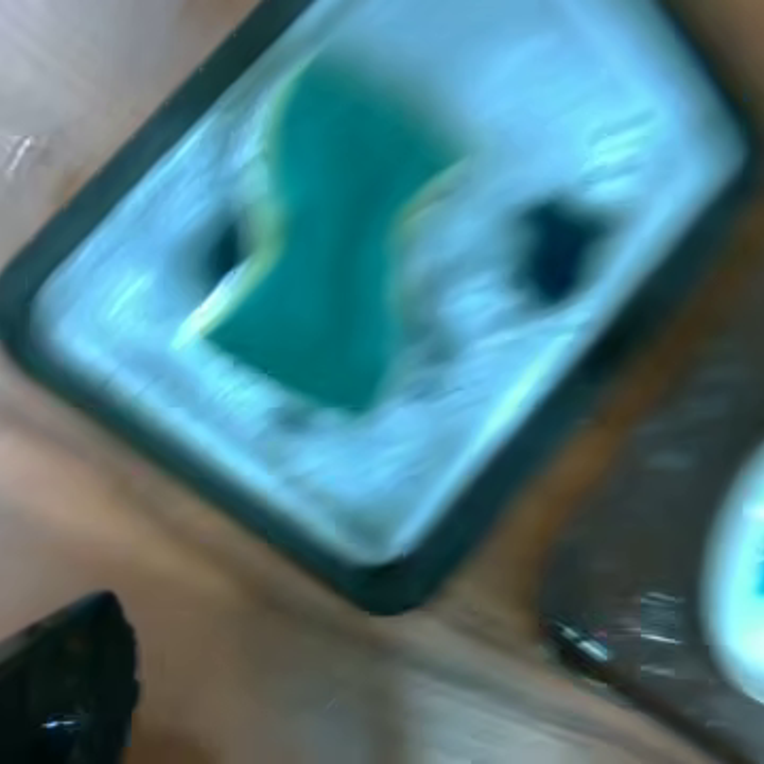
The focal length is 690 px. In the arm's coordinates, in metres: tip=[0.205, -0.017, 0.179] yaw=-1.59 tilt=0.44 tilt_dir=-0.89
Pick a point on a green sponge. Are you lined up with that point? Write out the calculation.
Green sponge: pixel (304, 317)
Where the gripper would land: (304, 387)
Offset right in the picture ~ 0.000 m
Offset up in the picture ~ 0.027 m
Picture right, in the arm's axes = (cos(yaw), sin(yaw)) = (cos(-1.59), sin(-1.59)) = (-0.019, -1.000)
Picture up, in the arm's axes = (-sin(yaw), cos(yaw)) = (1.000, -0.019)
Move = offset right * picture right + offset up * picture up = 0.000 * (-0.019, -1.000) + 0.027 * (1.000, -0.019) = (0.027, -0.001) m
Goal = tip + move = (0.205, -0.017) + (0.027, -0.001) = (0.232, -0.018) m
Distance to move = sqrt(0.027**2 + (-0.001)**2) = 0.027 m
Lined up (within 0.02 m)? 0.027 >= 0.02, so no
